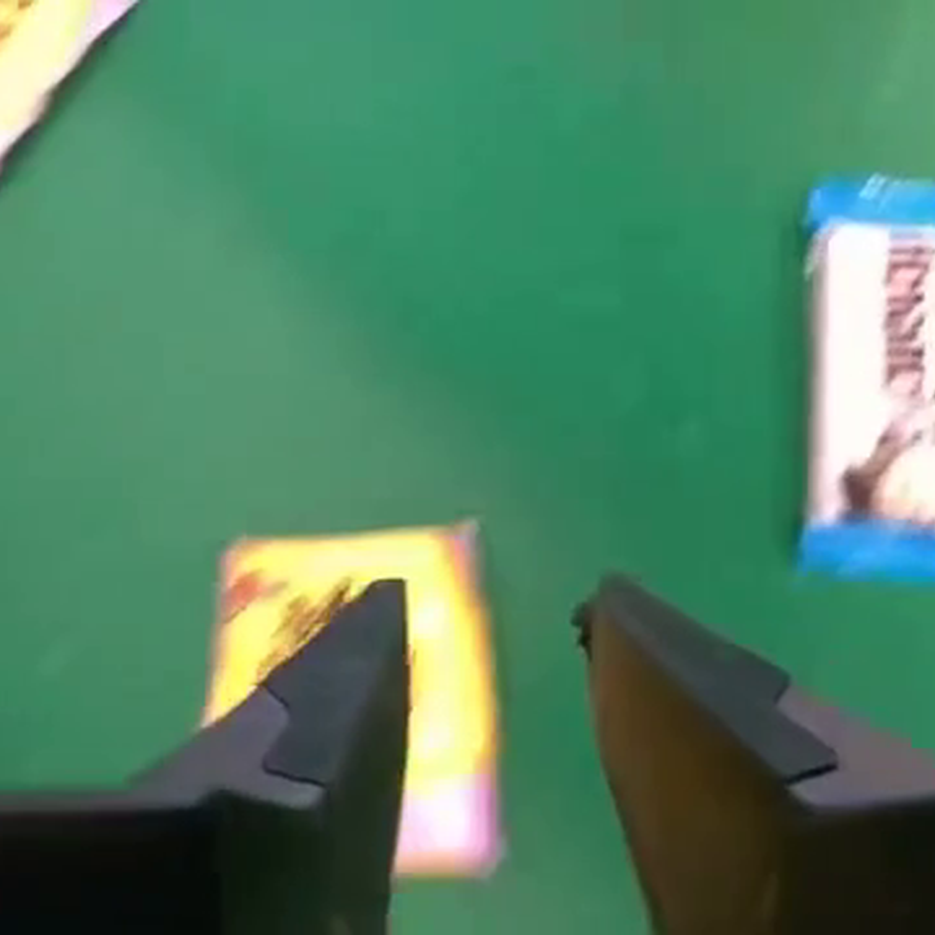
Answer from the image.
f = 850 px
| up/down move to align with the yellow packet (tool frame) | 6.5 cm down |
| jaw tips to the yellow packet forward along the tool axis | 7.8 cm |
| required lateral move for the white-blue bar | Right |
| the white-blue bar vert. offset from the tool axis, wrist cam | 0.8 cm up |
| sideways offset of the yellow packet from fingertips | 0.4 cm left |
